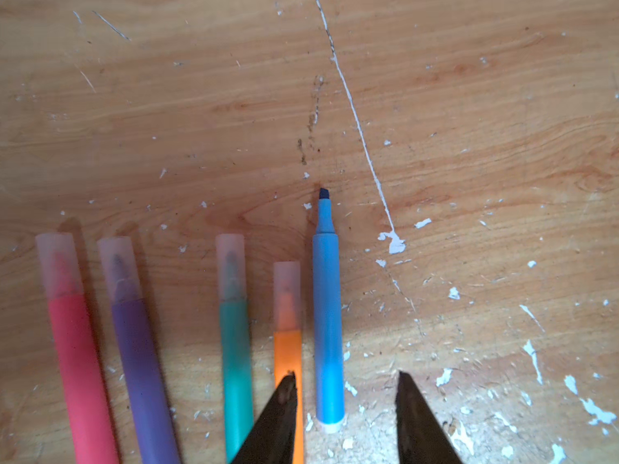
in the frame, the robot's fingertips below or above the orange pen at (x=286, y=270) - Below.
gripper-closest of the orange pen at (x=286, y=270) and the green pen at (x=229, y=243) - The orange pen.
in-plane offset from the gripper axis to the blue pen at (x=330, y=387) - Left: 4 mm; down: 47 mm.
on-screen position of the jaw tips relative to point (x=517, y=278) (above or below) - Below.
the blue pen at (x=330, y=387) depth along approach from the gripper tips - 35 mm.
